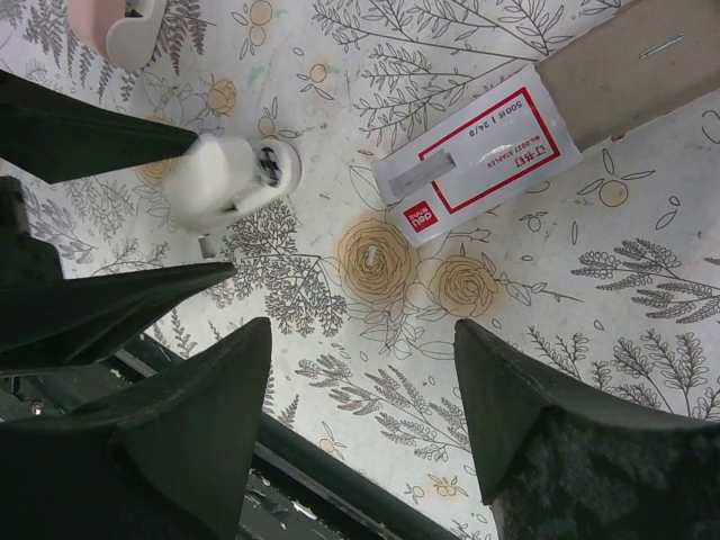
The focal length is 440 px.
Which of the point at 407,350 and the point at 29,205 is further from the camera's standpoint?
the point at 29,205

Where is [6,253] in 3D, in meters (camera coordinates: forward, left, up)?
(0.173, 0.142, 0.009)

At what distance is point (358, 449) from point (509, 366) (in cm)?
14.7

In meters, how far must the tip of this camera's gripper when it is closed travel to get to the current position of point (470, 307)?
0.058

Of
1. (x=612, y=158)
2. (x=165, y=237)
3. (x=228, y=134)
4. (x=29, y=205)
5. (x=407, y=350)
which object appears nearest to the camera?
(x=612, y=158)

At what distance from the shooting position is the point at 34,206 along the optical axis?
1.025 feet

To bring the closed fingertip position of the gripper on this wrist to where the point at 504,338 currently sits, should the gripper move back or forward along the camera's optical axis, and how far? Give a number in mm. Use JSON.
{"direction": "forward", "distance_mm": 32}

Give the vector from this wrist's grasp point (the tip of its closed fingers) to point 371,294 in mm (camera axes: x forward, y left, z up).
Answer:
(56, -4, 10)

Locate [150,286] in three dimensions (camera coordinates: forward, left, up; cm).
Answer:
(17.6, 8.6, -0.5)

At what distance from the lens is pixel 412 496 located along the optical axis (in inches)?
8.46

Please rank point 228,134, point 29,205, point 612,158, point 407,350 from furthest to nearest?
point 29,205
point 228,134
point 407,350
point 612,158

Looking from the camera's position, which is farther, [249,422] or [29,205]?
[29,205]

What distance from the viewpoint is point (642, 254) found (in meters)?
0.154

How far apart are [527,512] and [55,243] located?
0.343 metres

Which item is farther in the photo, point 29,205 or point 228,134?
point 29,205

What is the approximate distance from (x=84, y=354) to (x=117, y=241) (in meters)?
0.107

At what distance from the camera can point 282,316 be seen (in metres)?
0.230

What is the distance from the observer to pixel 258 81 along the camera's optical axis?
212mm

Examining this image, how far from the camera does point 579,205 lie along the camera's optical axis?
0.527 ft

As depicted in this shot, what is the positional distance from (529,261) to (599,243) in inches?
0.99

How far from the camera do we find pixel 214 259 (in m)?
0.244

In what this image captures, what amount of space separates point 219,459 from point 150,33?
22.8cm

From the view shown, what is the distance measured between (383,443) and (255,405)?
0.106 meters

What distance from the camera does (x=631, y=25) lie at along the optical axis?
14.4 centimetres

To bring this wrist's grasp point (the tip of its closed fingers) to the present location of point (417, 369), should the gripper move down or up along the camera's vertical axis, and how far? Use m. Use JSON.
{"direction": "down", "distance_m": 0.025}

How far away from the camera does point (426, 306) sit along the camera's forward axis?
19.4cm

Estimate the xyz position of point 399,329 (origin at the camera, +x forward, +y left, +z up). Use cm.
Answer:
(20.2, -1.6, -2.5)
